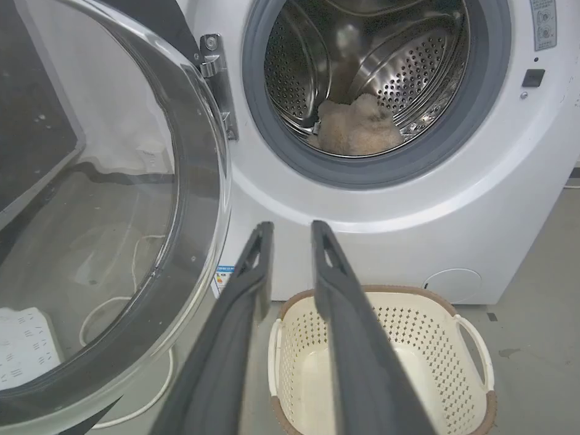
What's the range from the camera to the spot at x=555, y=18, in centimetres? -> 32.1 centimetres
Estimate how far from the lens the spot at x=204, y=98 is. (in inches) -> 9.3 inches
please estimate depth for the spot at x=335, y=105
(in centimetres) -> 72.1 centimetres
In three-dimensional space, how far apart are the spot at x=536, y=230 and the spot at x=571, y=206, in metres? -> 0.611 metres
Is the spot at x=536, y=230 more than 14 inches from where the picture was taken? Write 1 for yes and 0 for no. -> 1
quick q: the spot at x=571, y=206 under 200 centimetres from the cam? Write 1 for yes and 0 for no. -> 1
